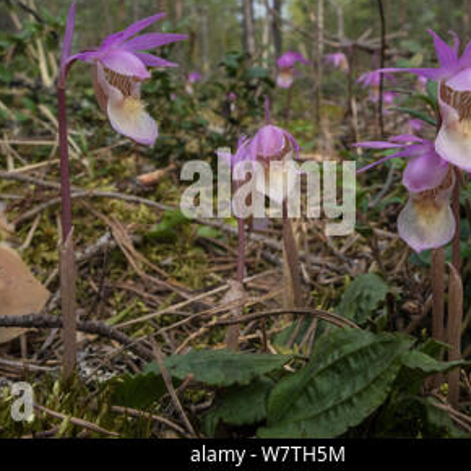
What distance separates the reddish orchid stem at (67, 239) from the camera?
[a] 873 mm
[b] 405 mm
[c] 87 mm
[d] 188 mm
[d] 188 mm
Estimate how far from the lens the serrated green leaf at (337, 385) is.
[a] 170 mm
[b] 80 mm
[a] 170 mm
Give an estimate of the overall length of the reddish orchid stem at (67, 239).
[a] 82 mm
[b] 57 mm
[a] 82 mm
